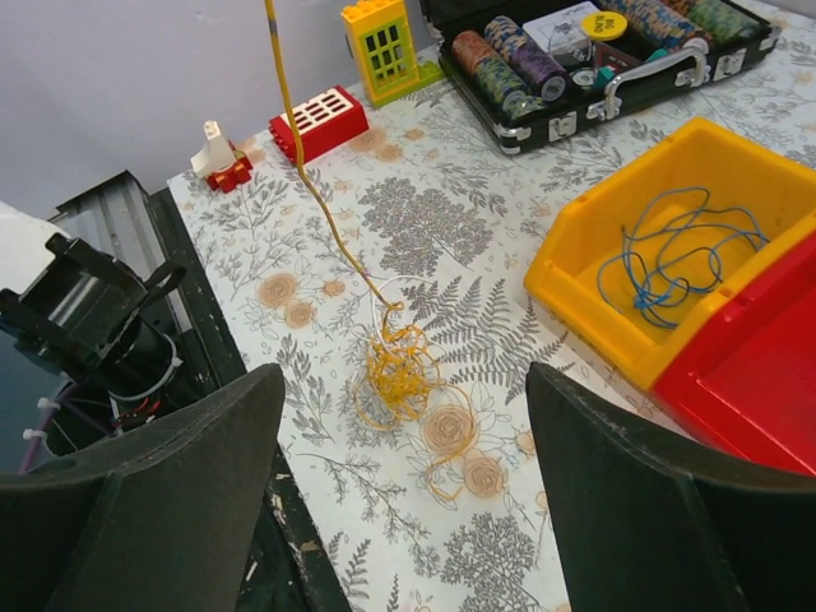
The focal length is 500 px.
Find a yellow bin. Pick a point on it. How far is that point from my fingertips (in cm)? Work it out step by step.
Where the fingertips would meet: at (403, 376), depth ~ 14.9 cm
Yellow bin: at (749, 177), depth ~ 36.4 cm
Ahead = object depth - fingertip depth = 36.4 - 14.9 = 21.5 cm
Right of the fingertips ~ 25.1 cm
Down from the fingertips ~ -11.7 cm
Straight-line distance = sqrt(ahead**2 + right**2 + down**2) = sqrt(21.5**2 + 25.1**2 + (-11.7)**2) = 35.1 cm
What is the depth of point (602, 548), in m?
0.093
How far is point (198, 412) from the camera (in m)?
0.103
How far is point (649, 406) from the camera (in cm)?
34.4
